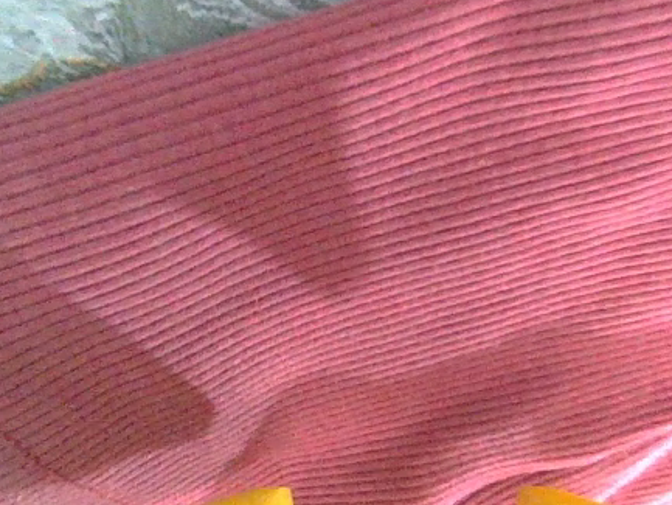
From the lens, the spot at pixel [426, 149] is about 77 mm away.
The estimated distance from the spot at pixel [273, 261] to the spot at pixel [62, 114] is 30 mm.
Seen from the camera, the spot at pixel [587, 240] lies at a depth of 84 mm.
The distance from the camera to the spot at pixel [627, 137] comes out to 77 mm.
